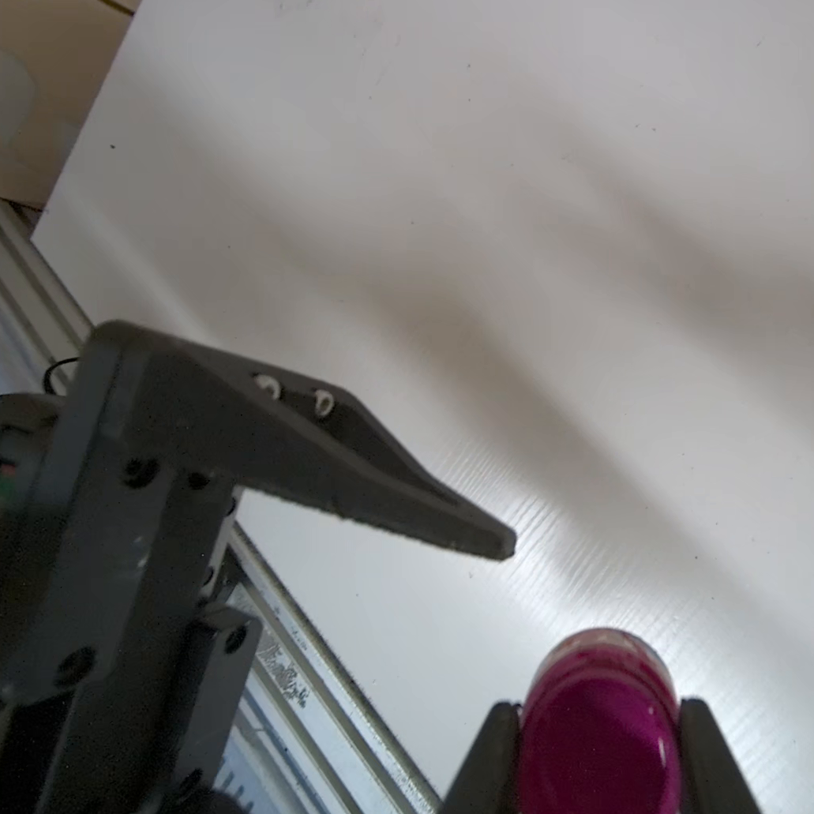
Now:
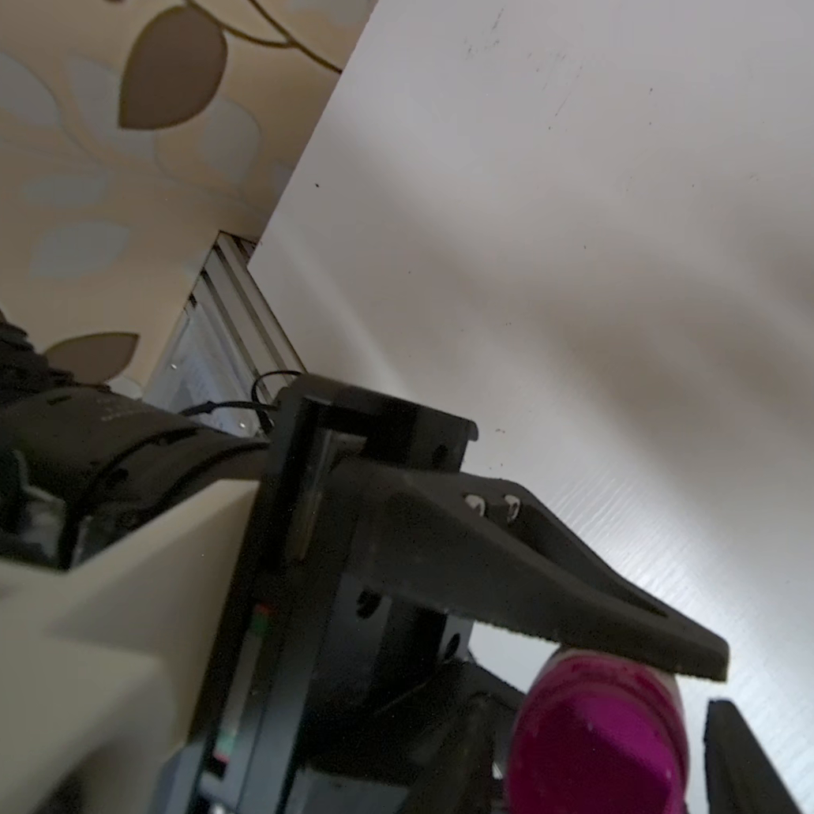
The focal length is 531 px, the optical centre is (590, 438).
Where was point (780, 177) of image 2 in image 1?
[585, 153]
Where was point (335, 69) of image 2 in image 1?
[125, 11]
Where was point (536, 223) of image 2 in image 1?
[361, 193]
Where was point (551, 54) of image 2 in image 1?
[366, 17]
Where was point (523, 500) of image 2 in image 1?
moved
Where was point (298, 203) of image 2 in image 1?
[90, 165]
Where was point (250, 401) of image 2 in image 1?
[49, 392]
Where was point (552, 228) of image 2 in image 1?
[378, 199]
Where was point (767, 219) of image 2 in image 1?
[576, 193]
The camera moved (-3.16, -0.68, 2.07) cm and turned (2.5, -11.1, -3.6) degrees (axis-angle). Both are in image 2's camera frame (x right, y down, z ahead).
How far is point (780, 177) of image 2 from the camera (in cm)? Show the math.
Match in image 1: (585, 153)
Lens distortion: small, but non-square pixels can throw off triangulation
Estimated depth ≈ 25.2 cm
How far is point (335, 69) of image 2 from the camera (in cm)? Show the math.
Match in image 1: (125, 11)
Lens distortion: small, but non-square pixels can throw off triangulation
Estimated depth ≈ 49.0 cm
